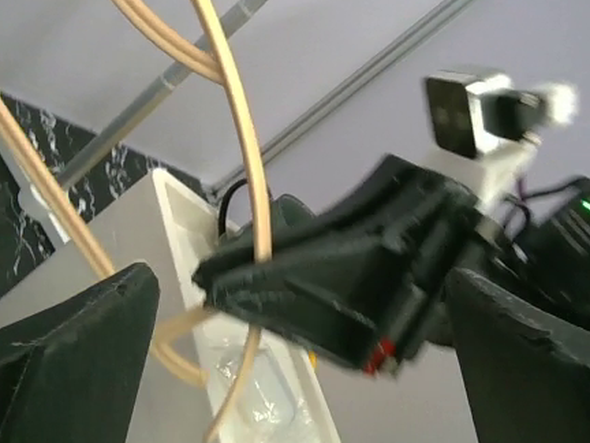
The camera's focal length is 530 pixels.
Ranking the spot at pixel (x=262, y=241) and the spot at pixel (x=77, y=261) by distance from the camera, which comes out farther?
Of the two, the spot at pixel (x=262, y=241) and the spot at pixel (x=77, y=261), the farther is the spot at pixel (x=77, y=261).

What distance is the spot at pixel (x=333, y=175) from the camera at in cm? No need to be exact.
In this image, the depth of the spot at pixel (x=333, y=175) is roughly 111 cm.

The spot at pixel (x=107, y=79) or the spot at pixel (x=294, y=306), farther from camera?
Seen from the camera, of the spot at pixel (x=107, y=79) and the spot at pixel (x=294, y=306) the further one is the spot at pixel (x=107, y=79).

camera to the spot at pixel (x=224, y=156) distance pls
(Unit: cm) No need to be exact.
Seen from the camera, the spot at pixel (x=224, y=156) lies at a depth of 116 cm.

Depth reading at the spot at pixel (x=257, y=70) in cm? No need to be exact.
The z-distance from the camera to the spot at pixel (x=257, y=70) is 99 cm.

